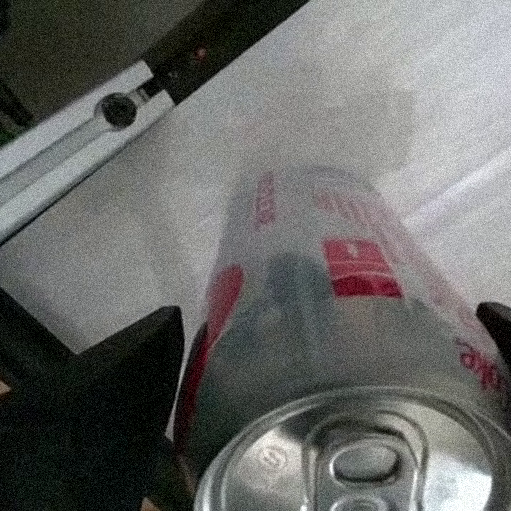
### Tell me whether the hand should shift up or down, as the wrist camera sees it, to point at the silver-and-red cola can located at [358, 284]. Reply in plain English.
Up, in the camera frame.

